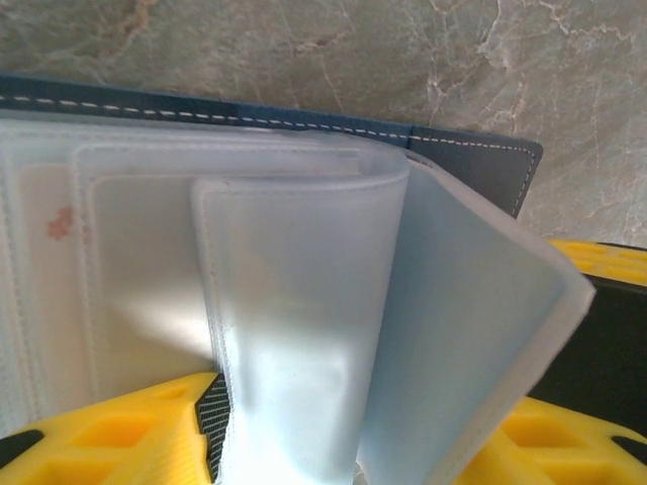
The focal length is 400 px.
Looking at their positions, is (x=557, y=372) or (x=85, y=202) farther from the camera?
(x=557, y=372)

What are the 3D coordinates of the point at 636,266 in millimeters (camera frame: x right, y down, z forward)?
(83, 6, 103)

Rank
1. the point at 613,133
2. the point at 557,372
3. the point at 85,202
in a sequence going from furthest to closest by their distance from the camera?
the point at 613,133, the point at 557,372, the point at 85,202

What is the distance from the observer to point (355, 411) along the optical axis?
101mm

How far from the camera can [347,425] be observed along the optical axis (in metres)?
0.102

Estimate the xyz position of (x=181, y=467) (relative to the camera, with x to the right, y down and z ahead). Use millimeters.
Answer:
(-23, 37, 66)

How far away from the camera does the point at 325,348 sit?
3.52 inches

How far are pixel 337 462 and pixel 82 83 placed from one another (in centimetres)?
10.6

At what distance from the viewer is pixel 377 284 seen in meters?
0.089

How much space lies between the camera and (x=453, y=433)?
73mm

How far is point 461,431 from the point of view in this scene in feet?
0.229

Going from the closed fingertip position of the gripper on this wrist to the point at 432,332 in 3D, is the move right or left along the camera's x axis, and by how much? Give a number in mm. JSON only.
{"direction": "right", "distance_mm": 21}

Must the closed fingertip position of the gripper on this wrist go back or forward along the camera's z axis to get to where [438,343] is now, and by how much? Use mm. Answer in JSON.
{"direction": "back", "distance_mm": 18}

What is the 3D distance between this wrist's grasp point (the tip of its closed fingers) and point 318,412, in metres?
0.007

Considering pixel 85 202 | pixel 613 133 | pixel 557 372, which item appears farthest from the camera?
pixel 613 133

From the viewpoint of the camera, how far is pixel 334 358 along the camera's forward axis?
91 mm

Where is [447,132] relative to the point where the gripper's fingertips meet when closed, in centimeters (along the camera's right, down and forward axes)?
(3.4, -6.5, 1.4)

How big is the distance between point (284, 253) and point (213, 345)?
0.025 m

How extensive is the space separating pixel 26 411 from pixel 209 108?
0.223 feet

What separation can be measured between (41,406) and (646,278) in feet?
0.438

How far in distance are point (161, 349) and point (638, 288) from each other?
3.93 inches

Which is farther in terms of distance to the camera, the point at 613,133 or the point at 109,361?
the point at 613,133

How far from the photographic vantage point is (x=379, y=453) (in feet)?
0.325

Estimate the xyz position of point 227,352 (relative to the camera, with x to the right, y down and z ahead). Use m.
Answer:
(-0.019, 0.023, 0.085)

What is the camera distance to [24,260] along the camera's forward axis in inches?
2.58

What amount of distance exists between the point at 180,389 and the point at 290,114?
61 millimetres

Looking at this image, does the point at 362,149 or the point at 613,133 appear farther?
the point at 613,133
